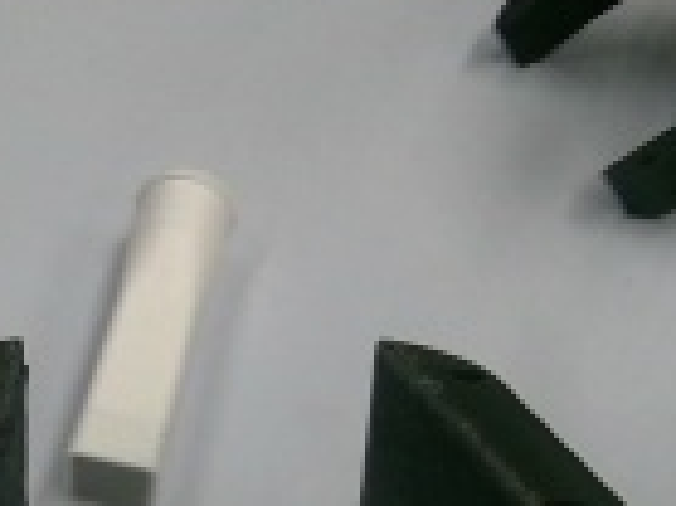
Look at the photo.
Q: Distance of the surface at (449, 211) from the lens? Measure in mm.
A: 323
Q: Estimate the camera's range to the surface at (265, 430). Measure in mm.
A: 251
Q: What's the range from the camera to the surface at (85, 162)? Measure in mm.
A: 310
